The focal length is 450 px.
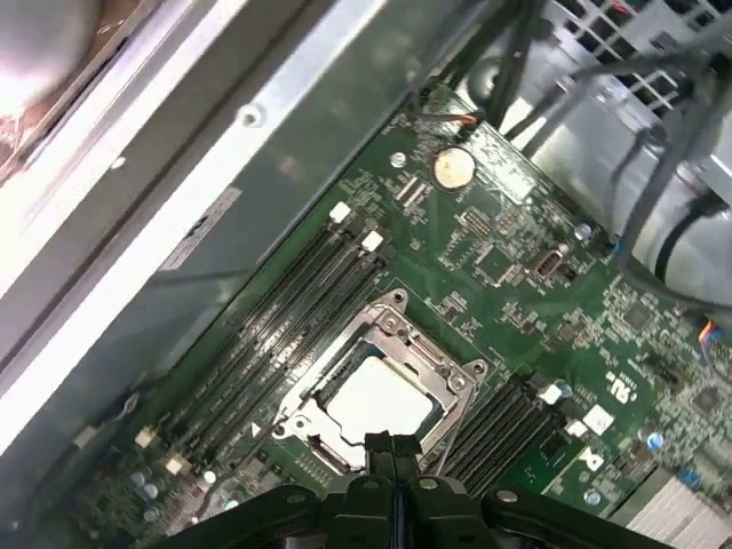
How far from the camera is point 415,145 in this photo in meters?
0.231

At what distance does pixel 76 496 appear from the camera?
0.802 feet

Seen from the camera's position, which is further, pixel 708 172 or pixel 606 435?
pixel 606 435

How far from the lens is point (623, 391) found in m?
0.238

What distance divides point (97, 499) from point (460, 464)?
19.8 cm

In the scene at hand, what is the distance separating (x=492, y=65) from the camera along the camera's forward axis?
24.3 centimetres

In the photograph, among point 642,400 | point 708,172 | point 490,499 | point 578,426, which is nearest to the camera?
point 490,499

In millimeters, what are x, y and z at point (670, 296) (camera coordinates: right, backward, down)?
(154, -226, 8)

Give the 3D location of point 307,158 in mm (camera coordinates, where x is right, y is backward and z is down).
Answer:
(-21, -163, -44)

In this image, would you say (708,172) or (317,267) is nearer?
(708,172)

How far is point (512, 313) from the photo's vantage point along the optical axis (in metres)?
0.236

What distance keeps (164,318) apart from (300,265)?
0.266 ft

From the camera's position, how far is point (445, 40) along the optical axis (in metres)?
0.209

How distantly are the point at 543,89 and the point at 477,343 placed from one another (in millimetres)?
143

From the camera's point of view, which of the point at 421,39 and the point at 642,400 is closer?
the point at 421,39

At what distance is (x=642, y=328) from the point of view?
23.6 cm

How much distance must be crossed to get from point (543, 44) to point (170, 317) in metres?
0.235

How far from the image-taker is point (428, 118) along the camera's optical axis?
214mm

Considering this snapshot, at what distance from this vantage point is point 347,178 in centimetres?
23.2

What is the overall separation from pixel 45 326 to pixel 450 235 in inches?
7.24

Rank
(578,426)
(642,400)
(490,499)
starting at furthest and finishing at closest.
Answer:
(642,400) > (578,426) > (490,499)

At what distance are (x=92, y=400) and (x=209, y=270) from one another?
69mm

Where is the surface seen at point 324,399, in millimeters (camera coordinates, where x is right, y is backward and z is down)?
(-22, -235, 62)
